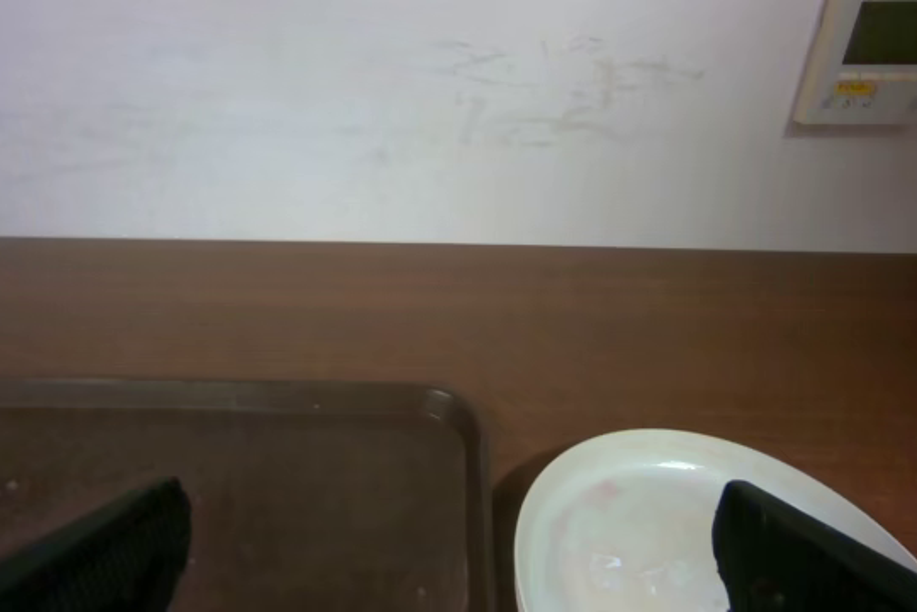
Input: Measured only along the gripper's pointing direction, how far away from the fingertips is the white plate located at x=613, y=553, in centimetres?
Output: approximately 13.0 centimetres
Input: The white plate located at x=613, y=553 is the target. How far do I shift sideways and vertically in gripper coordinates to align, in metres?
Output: right 0.083 metres, then down 0.160 metres
